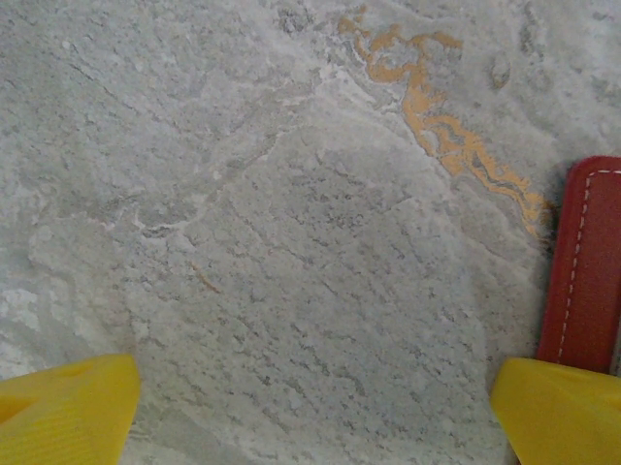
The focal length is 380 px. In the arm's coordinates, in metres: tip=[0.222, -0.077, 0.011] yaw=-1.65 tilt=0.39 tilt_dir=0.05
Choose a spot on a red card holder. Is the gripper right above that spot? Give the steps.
Red card holder: at (580, 320)
Spot straight below the gripper: (320, 373)
Error right in the picture ≈ 0.059 m
Error up in the picture ≈ 0.016 m
Picture right, in the arm's axes = (cos(yaw), sin(yaw)) = (cos(-1.65), sin(-1.65)) = (-0.079, -0.997)
Picture up, in the arm's axes = (-sin(yaw), cos(yaw)) = (0.997, -0.079)
Move = error right × picture right + error up × picture up = 0.059 × (-0.079, -0.997) + 0.016 × (0.997, -0.079) = (0.011, -0.060) m
New position = tip + move = (0.222, -0.077) + (0.011, -0.060) = (0.233, -0.137) m
Length of the move = √(0.011² + (-0.060)²) = 0.061 m
Lined up (within 0.02 m)? 0.061 ≥ 0.02, so no
